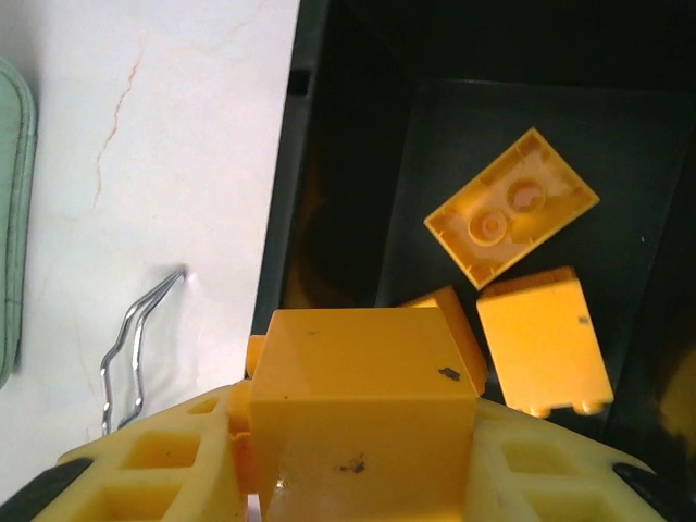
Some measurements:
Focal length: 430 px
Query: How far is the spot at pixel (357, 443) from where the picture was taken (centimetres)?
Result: 6.6 cm
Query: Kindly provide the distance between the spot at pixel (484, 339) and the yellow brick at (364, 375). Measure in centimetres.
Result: 11.6 cm
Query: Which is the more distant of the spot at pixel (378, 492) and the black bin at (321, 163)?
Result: the black bin at (321, 163)
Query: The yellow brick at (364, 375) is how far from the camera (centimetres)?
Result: 6.8 cm
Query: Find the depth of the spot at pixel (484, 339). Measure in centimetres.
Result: 17.1 cm
